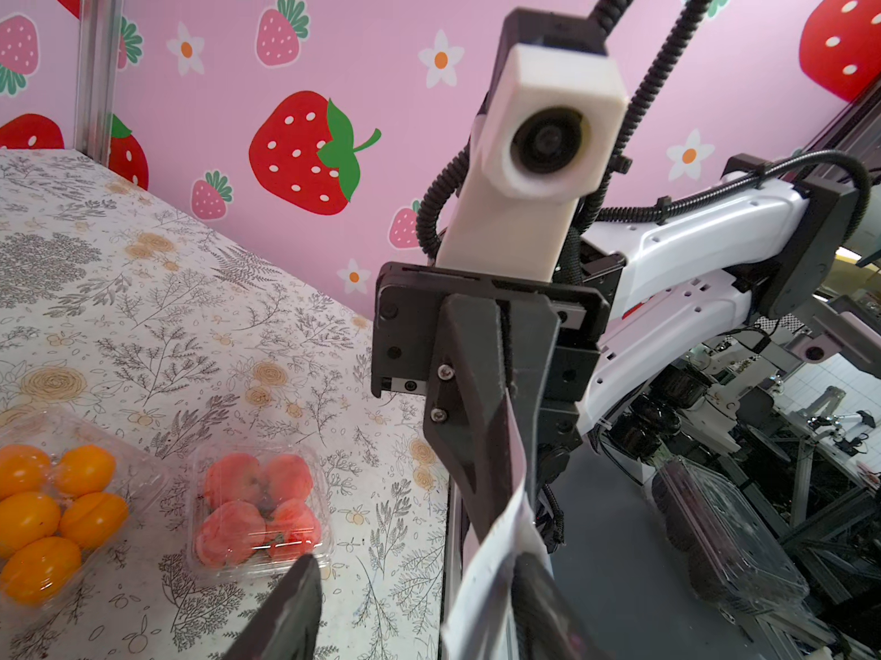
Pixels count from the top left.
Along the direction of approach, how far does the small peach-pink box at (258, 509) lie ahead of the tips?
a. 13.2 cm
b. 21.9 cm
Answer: a
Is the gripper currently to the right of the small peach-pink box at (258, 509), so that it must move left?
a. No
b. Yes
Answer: b
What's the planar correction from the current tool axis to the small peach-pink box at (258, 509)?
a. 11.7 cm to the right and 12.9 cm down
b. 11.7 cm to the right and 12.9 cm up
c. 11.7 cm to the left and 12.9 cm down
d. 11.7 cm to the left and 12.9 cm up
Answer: c
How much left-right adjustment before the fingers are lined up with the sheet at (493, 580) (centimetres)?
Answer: 1.5 cm to the right.
